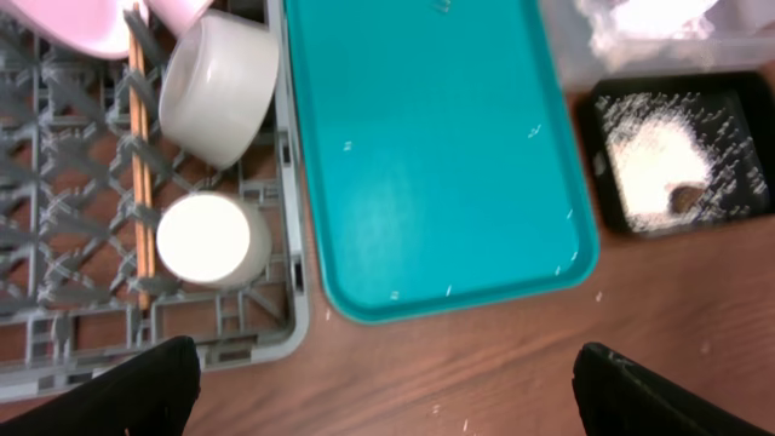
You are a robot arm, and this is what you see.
### Compute the x-y correction (gripper frame, no approach) needed to point the gripper at the bowl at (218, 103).
left 116 mm, then up 25 mm

### Where's the teal serving tray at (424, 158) relative to the claw, left or right?
right

### How much lateral travel brings the tool tip in line with the small cup?
left 111 mm

### Along the gripper's pointing direction, would the small cup lie beyond a 210 mm advance? (yes/no)
no

### The bowl — how far ahead of the fingertips along the approach axis?
about 205 mm

### I'd like the distance from the camera to the teal serving tray.
about 426 mm

